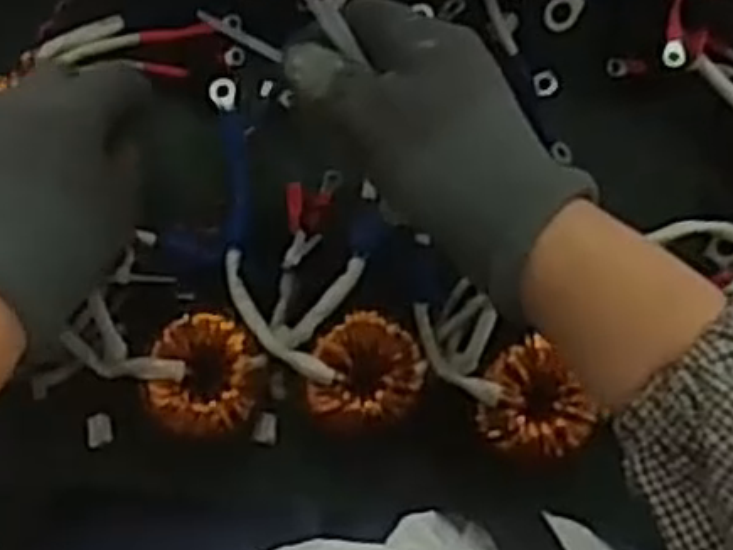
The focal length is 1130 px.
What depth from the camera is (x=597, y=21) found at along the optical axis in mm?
563

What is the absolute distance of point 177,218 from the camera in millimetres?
538

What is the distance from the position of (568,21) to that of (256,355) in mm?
208

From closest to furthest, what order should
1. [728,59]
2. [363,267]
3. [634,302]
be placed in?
[634,302] → [363,267] → [728,59]

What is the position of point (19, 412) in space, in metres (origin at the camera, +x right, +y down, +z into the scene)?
(-0.158, 0.063, 0.506)

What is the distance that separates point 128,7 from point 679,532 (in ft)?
1.05

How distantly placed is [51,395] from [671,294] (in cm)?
27.9

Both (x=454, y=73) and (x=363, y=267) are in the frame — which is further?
(x=363, y=267)

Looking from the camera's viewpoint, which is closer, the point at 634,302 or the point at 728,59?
the point at 634,302

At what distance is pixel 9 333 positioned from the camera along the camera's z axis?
14.87 inches

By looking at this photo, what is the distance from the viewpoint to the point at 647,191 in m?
0.60

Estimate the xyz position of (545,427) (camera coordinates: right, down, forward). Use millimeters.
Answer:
(77, 66, 526)

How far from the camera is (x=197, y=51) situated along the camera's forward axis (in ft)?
1.71

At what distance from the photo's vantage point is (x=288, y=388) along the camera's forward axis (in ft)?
1.74

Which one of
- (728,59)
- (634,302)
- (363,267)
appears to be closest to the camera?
(634,302)

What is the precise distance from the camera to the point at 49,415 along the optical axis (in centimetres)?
51.1

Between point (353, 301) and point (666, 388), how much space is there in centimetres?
16.6

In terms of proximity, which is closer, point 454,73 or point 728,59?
point 454,73

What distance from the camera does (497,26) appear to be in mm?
545

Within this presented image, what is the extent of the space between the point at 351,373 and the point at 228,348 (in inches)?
2.17

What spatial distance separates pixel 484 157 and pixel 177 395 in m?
0.19

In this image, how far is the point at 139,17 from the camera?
0.52 metres

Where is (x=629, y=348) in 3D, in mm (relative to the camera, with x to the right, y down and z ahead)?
(81, 22, 374)
